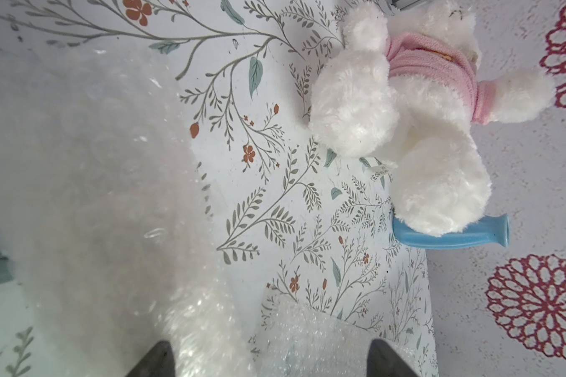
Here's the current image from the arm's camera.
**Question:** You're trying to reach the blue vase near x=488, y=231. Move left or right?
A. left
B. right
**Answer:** B

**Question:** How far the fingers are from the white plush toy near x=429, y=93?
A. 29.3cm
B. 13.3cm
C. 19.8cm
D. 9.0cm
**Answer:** A

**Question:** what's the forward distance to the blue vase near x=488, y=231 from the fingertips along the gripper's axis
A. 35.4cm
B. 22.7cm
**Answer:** B

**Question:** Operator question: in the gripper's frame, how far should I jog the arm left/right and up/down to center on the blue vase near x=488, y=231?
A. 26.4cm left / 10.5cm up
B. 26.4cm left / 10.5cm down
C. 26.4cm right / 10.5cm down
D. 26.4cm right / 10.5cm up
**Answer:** C

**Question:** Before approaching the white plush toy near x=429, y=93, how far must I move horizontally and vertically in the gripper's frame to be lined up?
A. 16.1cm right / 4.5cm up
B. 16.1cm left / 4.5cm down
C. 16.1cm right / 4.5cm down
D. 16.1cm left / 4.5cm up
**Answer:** A

